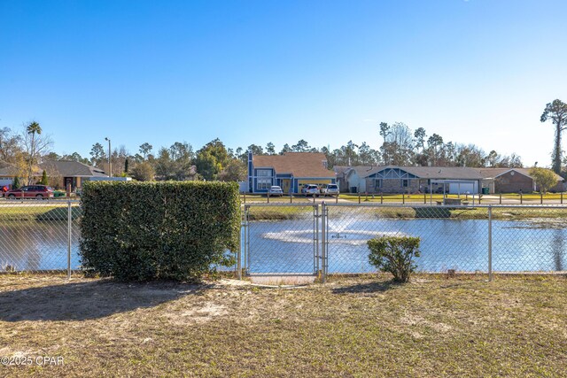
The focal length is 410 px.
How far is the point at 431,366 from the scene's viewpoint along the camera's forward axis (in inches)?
143

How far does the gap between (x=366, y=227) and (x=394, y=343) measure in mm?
18968

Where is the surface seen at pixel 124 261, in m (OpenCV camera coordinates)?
(-2.62, 1.20, 6.71)

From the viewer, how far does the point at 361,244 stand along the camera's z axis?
15.9 meters

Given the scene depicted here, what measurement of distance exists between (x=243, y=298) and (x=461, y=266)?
817 cm

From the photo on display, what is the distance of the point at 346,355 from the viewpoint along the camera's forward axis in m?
3.87

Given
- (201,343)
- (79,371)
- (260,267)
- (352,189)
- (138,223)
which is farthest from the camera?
(352,189)

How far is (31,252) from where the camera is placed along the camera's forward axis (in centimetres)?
1425

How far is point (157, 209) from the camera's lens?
665 cm

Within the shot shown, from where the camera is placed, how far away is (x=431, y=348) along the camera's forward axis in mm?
4055

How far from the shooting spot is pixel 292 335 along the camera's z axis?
443cm

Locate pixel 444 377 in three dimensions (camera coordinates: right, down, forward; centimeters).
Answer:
(136, 159, 343)

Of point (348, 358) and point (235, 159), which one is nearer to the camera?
point (348, 358)

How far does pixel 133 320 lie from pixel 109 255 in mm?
2042

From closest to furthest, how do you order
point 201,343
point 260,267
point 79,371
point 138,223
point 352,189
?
1. point 79,371
2. point 201,343
3. point 138,223
4. point 260,267
5. point 352,189

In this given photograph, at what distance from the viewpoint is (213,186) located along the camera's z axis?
266 inches

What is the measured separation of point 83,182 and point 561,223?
26.7 meters

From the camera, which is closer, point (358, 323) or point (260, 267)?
point (358, 323)

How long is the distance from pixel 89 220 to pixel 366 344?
4895 mm

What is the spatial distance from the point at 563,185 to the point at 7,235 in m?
78.0

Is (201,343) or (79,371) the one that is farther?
(201,343)

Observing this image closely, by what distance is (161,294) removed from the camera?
6156 mm

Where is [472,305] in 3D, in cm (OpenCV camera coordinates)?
(256, 158, 551)
